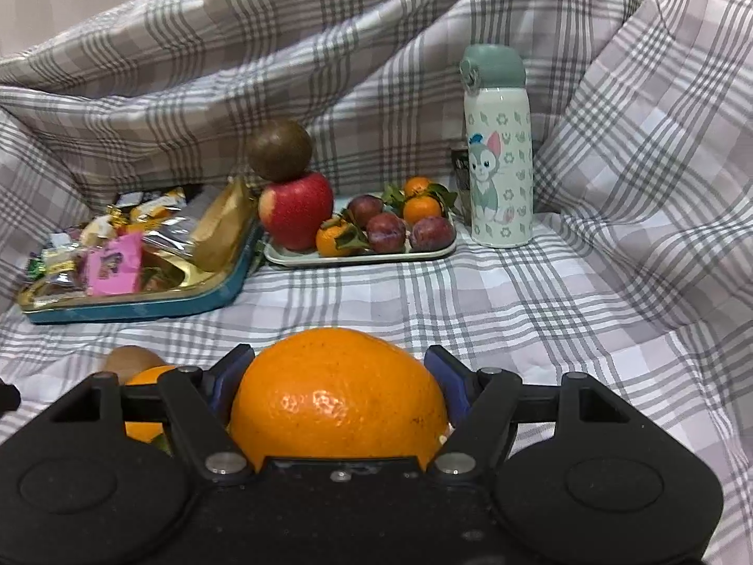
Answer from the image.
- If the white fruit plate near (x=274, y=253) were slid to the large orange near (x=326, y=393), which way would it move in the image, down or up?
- Down.
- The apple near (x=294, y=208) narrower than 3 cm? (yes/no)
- No.
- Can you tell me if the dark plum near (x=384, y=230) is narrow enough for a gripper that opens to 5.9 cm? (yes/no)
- Yes.
